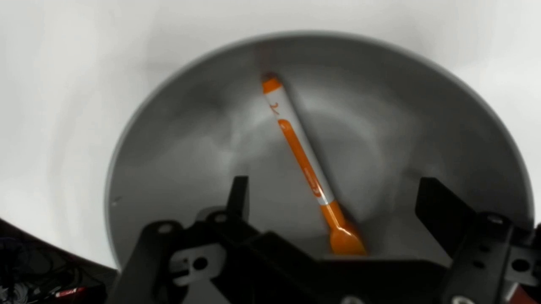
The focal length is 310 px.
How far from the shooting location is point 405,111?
145mm

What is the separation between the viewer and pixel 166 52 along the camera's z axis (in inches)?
6.68

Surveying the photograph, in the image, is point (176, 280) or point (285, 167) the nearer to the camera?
point (176, 280)

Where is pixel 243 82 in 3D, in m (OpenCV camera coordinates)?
(-0.014, -0.034, 0.147)

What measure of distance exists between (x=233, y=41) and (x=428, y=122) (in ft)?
0.35

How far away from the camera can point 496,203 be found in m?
0.13

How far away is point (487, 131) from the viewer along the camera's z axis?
0.397 feet

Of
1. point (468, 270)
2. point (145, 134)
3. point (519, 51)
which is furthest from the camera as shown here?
point (519, 51)

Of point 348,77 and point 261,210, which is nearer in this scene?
point 348,77

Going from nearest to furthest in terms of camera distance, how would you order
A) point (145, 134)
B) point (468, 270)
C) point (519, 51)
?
1. point (468, 270)
2. point (145, 134)
3. point (519, 51)

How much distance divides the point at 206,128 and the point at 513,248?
137mm

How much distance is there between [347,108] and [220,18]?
81mm

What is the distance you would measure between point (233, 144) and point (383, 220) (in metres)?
0.09

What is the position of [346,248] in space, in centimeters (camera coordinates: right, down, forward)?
(4.1, 5.3, 17.3)

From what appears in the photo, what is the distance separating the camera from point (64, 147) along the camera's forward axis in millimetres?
191

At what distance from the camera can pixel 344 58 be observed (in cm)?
13.0

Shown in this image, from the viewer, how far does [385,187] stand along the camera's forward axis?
6.73 inches

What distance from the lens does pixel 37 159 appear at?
195mm

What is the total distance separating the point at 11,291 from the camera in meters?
1.11

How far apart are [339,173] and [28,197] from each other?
7.88 inches

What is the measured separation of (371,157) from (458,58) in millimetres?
67

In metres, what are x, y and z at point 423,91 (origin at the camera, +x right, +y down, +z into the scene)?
(0.062, -0.025, 0.127)

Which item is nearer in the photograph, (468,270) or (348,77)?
(468,270)
